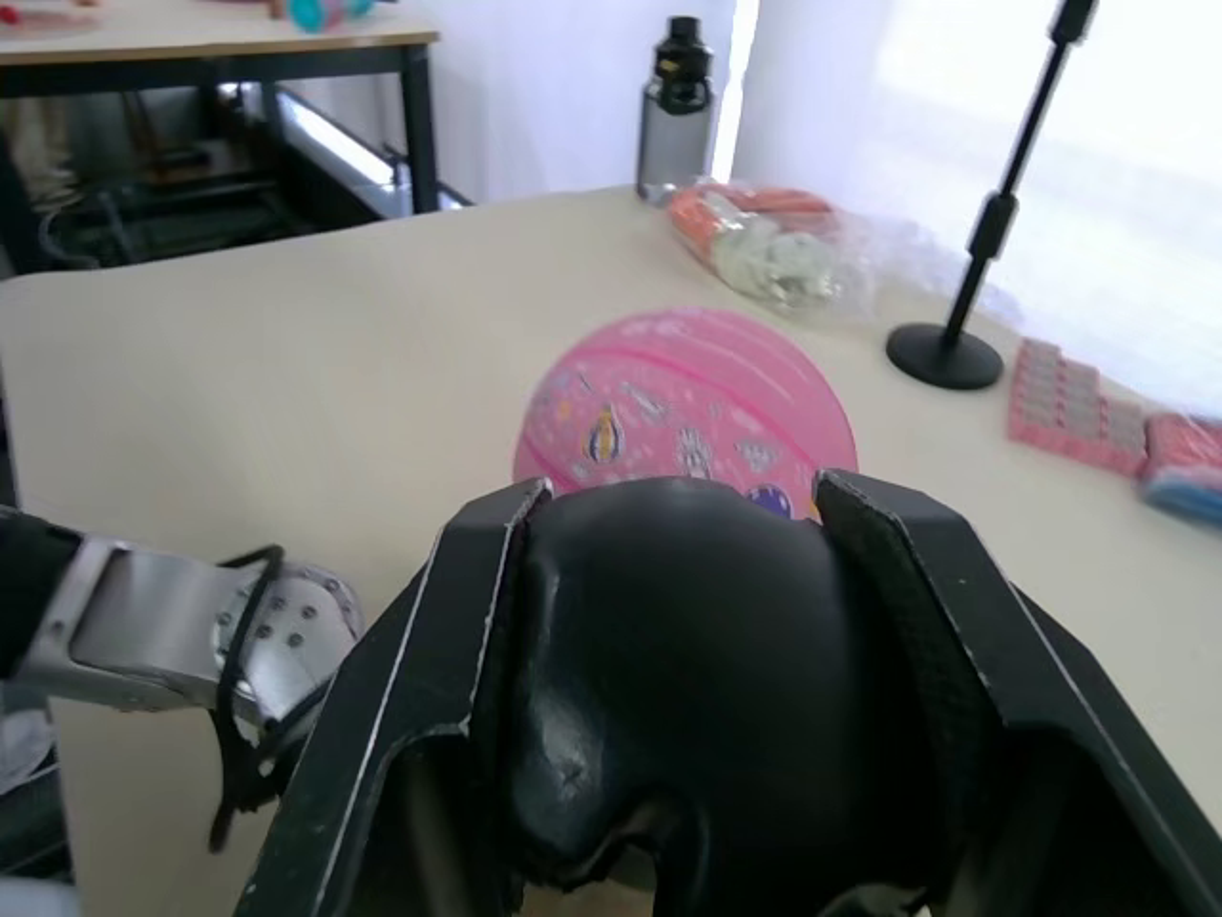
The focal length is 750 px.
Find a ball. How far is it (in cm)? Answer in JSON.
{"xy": [676, 400], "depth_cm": 31.7}
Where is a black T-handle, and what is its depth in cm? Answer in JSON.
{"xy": [669, 690], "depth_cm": 6.3}
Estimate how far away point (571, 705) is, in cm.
6.3
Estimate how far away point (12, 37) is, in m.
1.12
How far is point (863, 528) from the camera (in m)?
0.08
